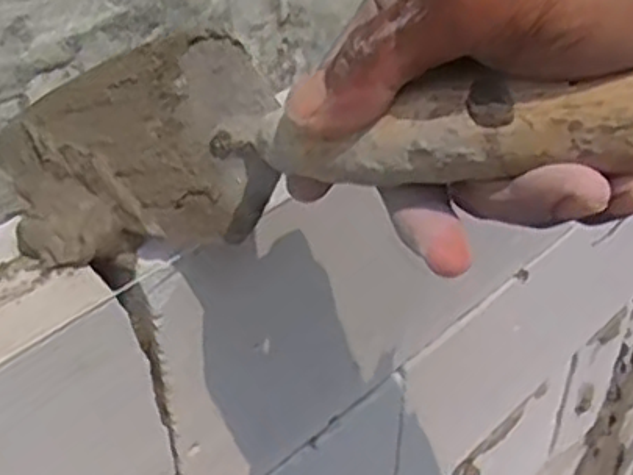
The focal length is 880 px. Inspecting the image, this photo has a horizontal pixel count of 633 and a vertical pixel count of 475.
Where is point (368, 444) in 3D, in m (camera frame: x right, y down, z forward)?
(0.036, 0.145, 0.615)

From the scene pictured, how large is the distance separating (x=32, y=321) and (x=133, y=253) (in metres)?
0.054

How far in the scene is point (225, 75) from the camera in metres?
0.342

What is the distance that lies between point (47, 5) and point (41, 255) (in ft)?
0.391

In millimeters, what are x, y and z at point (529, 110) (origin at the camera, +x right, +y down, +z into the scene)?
(58, -35, 238)

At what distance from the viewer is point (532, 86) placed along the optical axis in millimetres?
239

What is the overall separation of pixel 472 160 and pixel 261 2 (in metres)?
0.281

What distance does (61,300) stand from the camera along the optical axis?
1.155 ft

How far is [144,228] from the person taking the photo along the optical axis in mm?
365

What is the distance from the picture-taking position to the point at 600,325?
2.954ft

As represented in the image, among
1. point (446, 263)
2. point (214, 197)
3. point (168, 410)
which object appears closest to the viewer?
point (446, 263)

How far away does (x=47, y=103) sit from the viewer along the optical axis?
36.8 cm

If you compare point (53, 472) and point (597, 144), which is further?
point (53, 472)

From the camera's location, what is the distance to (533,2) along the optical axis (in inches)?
8.44

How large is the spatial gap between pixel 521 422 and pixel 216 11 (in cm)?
55.6

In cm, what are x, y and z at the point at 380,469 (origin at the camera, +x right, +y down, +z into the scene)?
(4.8, 17.3, 65.2)

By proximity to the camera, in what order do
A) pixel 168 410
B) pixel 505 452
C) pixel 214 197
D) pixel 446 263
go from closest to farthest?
1. pixel 446 263
2. pixel 214 197
3. pixel 168 410
4. pixel 505 452

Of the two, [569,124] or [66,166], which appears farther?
[66,166]

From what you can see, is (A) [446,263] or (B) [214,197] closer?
(A) [446,263]

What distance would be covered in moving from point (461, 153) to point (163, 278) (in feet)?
0.570

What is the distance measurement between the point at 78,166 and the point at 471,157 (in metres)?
0.186

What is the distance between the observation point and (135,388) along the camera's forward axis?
1.292ft

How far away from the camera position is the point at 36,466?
37.2 centimetres
